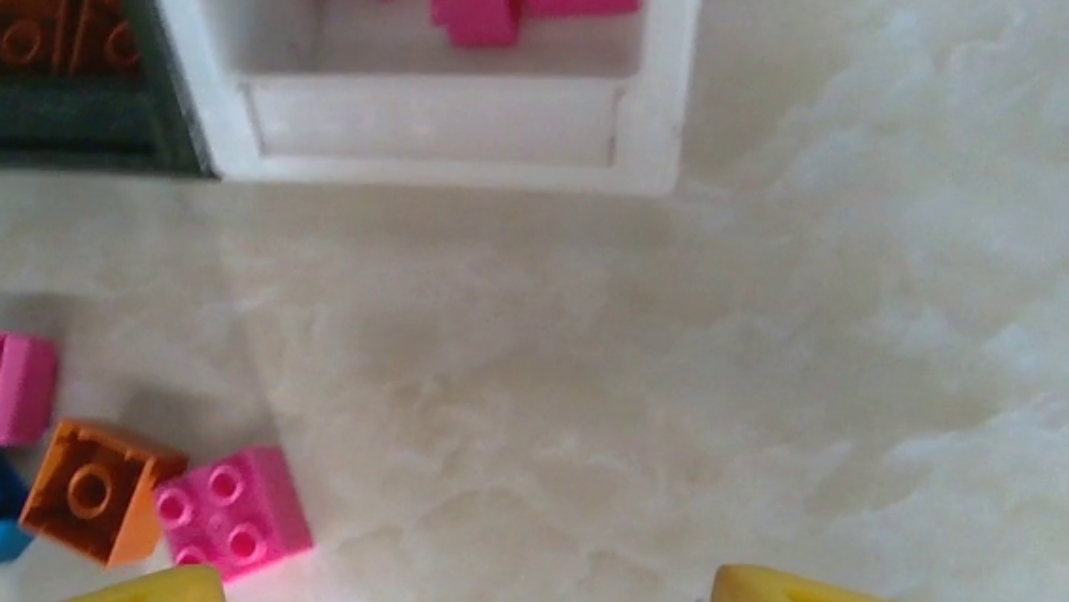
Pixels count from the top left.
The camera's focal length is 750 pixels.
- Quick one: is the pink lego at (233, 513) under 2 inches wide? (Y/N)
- Y
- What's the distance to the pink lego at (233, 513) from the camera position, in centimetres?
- approx. 19.6 centimetres
